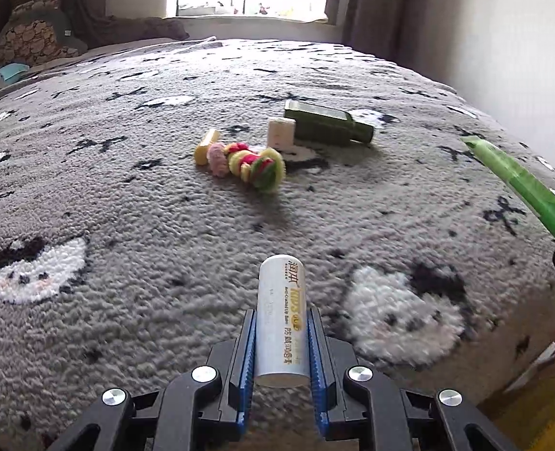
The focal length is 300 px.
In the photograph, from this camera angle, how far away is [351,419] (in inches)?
2.44

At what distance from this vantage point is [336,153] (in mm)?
303

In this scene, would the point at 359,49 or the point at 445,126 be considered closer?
the point at 445,126

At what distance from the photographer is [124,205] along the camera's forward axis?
0.685 ft

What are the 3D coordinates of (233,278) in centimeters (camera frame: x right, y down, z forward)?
(-2.5, 3.0, 16.6)

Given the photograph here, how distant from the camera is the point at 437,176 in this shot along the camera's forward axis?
289 millimetres

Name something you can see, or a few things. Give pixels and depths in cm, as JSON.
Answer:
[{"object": "white lip-balm tube", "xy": [282, 319], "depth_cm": 10.1}]

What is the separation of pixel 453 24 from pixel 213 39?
1364mm

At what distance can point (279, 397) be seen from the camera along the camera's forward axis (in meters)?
0.124

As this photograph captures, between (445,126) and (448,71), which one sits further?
(448,71)

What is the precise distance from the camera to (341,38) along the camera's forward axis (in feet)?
5.114

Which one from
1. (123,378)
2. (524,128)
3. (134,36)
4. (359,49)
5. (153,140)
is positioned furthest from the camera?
(359,49)

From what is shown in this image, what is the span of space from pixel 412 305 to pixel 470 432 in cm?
11.7

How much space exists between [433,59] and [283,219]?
1.863 m

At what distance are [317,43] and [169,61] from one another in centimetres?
83.8

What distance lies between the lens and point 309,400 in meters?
0.124

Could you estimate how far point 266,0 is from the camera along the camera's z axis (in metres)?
1.874

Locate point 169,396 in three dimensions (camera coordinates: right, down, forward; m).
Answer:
(-0.029, 0.045, 0.065)
